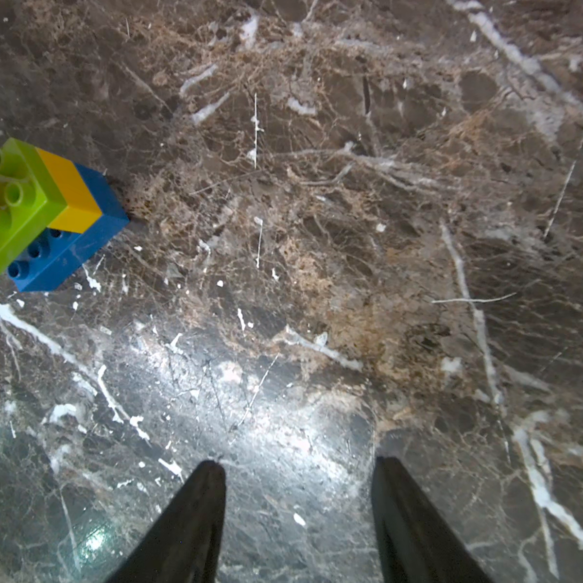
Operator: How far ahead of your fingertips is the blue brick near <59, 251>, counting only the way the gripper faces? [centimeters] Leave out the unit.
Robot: 9
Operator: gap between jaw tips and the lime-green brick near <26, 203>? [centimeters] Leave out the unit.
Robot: 15
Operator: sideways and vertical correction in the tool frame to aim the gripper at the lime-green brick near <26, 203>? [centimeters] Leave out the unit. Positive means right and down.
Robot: -11, -6
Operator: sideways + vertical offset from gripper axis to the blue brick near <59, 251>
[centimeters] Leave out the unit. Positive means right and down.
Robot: -12, -3
